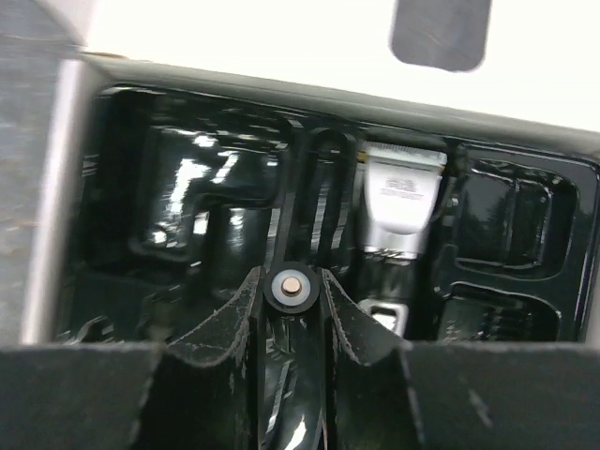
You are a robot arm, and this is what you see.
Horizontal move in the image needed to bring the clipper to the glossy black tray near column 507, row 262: right.
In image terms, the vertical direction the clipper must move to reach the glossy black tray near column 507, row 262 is down.
